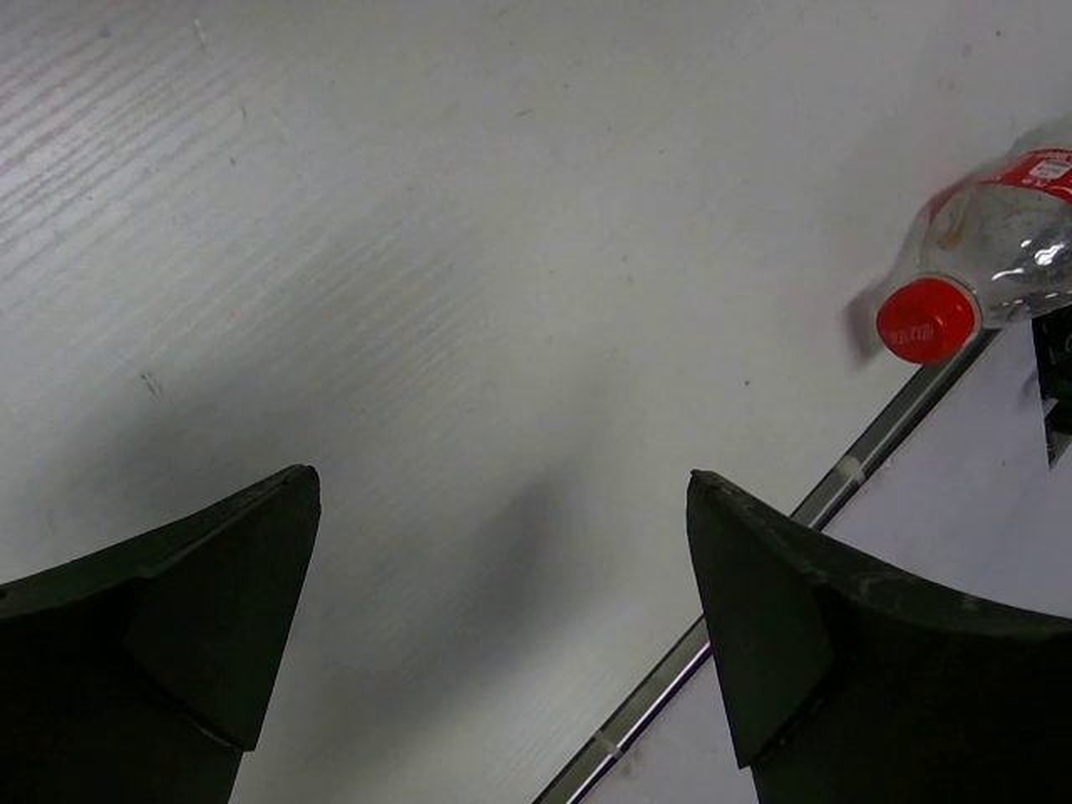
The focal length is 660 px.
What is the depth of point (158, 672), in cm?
8.7
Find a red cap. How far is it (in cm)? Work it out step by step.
Position in the image: (928, 317)
Endpoints: (910, 283), (946, 356)
Size in the image = √((946 - 910)² + (356 - 283)²) = 81 px
Actual size ≈ 3.0 cm
Distance = focal length × actual size / size in the image = 660 × 3.0 / 81 = 24.4 cm
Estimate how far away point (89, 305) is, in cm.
15.1
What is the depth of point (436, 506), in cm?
20.3
